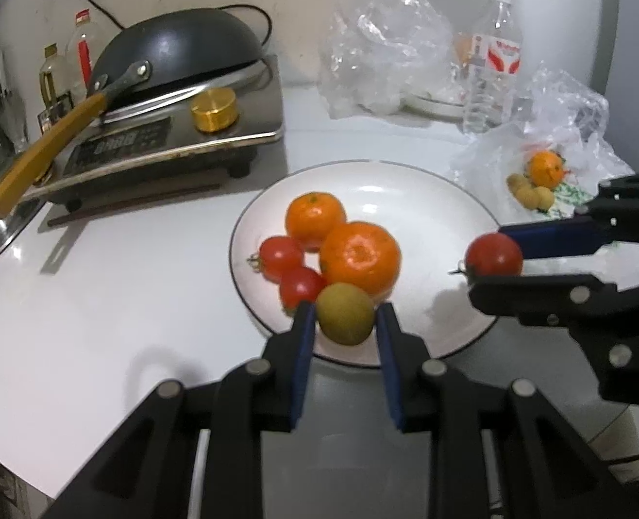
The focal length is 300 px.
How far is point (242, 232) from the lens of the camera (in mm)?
183

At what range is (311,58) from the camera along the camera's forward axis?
1.732ft

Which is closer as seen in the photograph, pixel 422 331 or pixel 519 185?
pixel 422 331

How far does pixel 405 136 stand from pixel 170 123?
0.282m

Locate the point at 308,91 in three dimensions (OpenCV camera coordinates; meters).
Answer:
(-0.027, -0.331, 0.521)

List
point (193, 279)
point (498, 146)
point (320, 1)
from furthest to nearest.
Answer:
point (320, 1)
point (498, 146)
point (193, 279)

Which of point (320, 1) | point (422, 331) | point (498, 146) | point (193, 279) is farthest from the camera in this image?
point (320, 1)

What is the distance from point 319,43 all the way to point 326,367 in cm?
61.9

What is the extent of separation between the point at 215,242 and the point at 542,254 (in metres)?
0.216

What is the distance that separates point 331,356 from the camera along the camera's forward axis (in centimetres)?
12.4

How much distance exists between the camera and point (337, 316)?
4.47 inches

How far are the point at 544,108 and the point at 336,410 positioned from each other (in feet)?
1.293

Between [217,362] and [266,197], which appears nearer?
[217,362]

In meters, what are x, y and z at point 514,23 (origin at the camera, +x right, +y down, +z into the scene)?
(0.242, -0.297, 0.223)

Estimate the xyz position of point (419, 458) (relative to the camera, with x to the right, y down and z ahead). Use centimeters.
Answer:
(4.5, 9.6, 11.2)

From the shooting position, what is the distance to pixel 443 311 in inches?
6.37

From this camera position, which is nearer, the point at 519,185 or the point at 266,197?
the point at 266,197

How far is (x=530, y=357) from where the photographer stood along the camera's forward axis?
0.139 metres

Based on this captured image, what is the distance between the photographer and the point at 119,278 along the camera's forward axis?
0.649 ft

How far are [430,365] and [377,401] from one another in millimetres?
72

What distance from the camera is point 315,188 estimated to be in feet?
0.751

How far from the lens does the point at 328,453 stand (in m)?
0.119

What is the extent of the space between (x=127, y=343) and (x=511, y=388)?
7.95 inches
